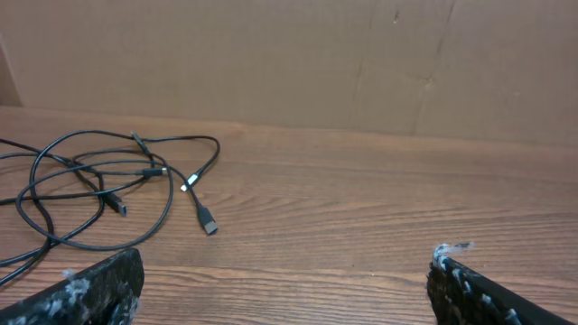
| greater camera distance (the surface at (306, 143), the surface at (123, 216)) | the surface at (306, 143) |
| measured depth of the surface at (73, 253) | 0.292m |
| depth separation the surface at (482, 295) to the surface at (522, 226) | 0.326m |
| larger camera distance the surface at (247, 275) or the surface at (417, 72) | the surface at (417, 72) |
